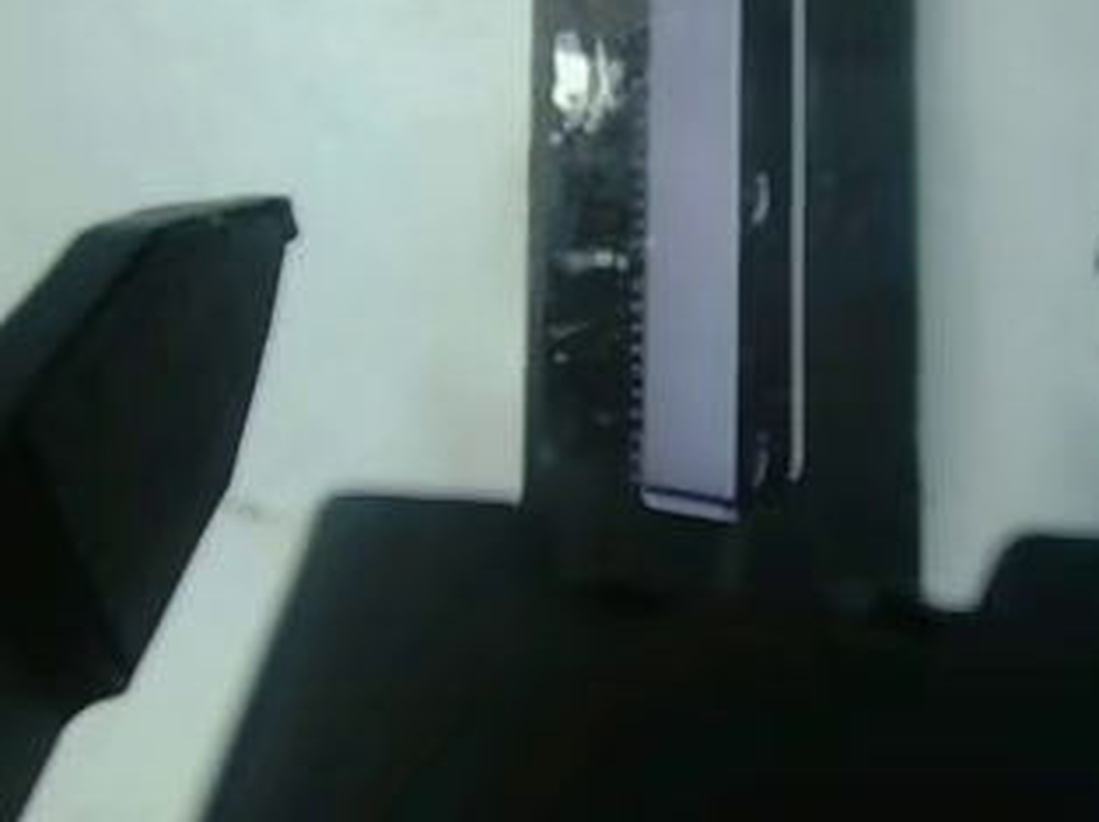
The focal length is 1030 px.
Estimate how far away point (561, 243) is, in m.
0.147
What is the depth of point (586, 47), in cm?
15.0
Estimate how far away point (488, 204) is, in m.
0.172
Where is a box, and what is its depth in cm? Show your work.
Location: (722, 421)
Endpoints: (533, 206), (911, 206)
Size in the image = 911 − 533 = 378 px
Real size ≈ 5.4 cm
Distance = focal length × real size ÷ size in the image = 1030 × 5.4 ÷ 378 = 14.7 cm
